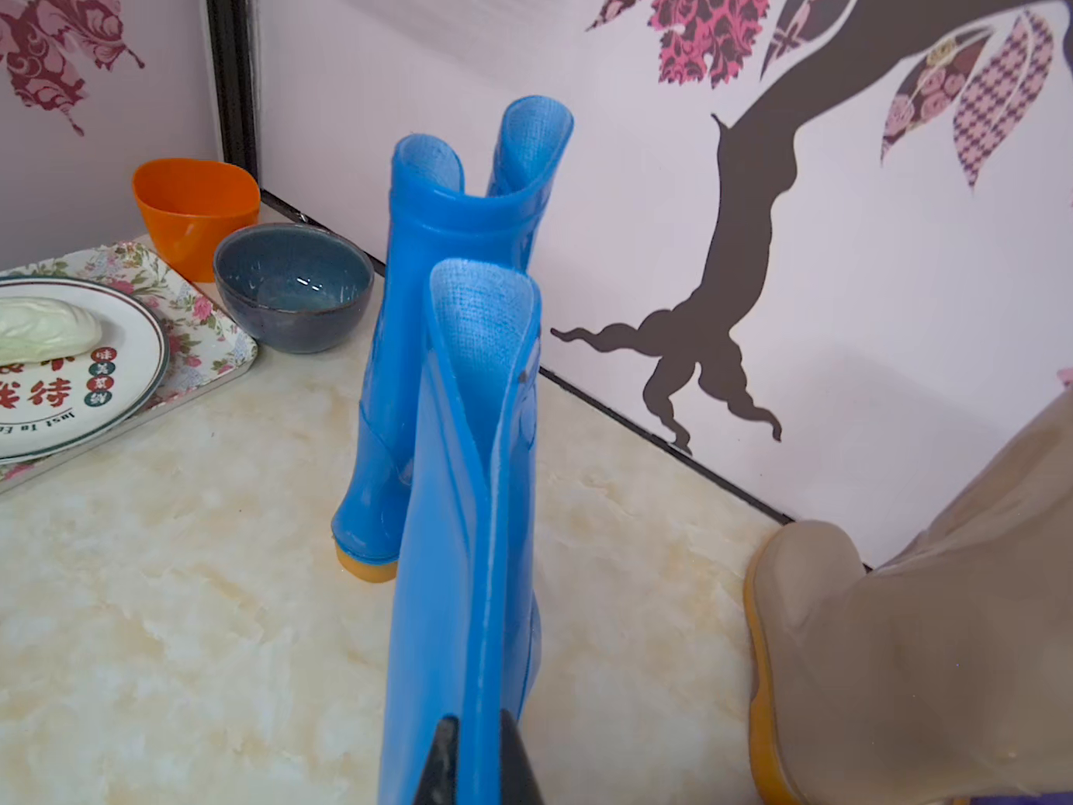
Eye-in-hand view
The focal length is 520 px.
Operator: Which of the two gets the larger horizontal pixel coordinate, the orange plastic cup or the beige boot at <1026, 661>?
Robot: the beige boot
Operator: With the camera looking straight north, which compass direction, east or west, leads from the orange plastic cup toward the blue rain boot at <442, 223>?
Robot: east
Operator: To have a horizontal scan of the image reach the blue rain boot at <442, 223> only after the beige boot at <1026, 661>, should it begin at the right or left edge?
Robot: right
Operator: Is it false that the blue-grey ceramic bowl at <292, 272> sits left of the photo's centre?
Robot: no
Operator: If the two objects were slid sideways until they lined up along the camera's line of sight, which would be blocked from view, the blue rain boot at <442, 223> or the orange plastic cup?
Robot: the orange plastic cup
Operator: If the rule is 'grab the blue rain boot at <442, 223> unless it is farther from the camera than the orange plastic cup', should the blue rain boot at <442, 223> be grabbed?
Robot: yes
